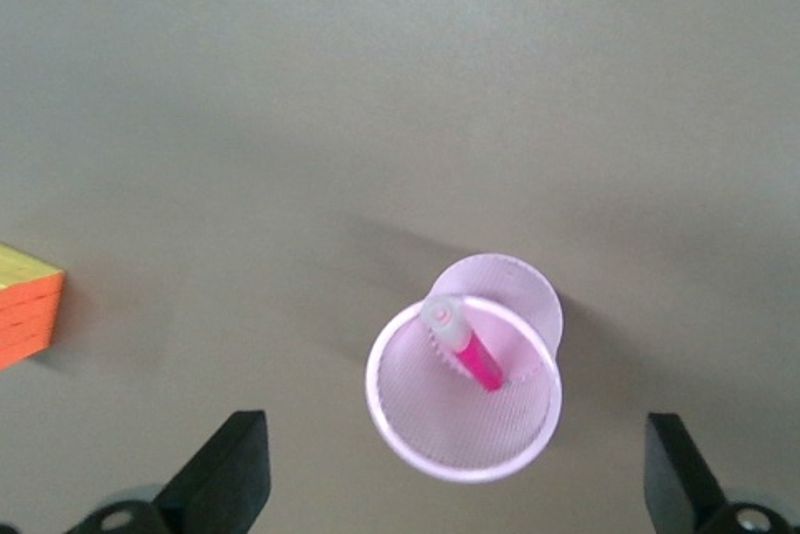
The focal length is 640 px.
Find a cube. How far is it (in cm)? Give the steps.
Pixel: (14, 290)
Opposite edges: (14, 250), (14, 362)
Apparent size = 362 − 250 = 112 px
True size ≈ 7.2 cm
Depth = focal length × true size ÷ apparent size = 640 × 7.2 ÷ 112 = 41.1 cm
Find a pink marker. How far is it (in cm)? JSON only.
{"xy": [443, 311], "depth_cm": 27.5}
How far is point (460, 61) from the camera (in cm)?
36.1
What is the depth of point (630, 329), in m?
0.37
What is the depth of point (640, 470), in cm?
38.4
